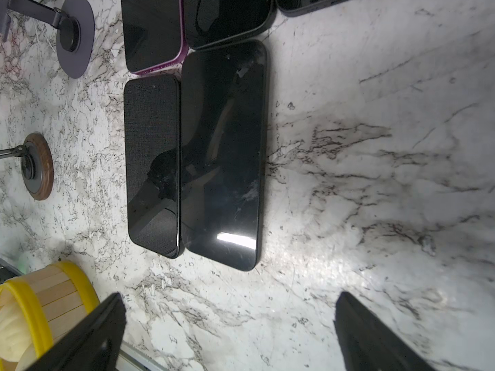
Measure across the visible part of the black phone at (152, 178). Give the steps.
Physical span ≈ 14.6 cm
Endpoints: (151, 76), (154, 251)
Apparent span = √((154 − 151)² + (251 − 76)²) = 175 px
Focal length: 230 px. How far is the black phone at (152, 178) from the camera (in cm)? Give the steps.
Distance = focal length × physical span / apparent span = 230 × 14.6 / 175 = 19.2 cm
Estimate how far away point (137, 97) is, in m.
0.206
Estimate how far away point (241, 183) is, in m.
0.160
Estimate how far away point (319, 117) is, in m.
0.137
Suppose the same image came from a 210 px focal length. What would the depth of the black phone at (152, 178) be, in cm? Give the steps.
Distance = focal length × physical span / apparent span = 210 × 14.6 / 175 = 17.5 cm
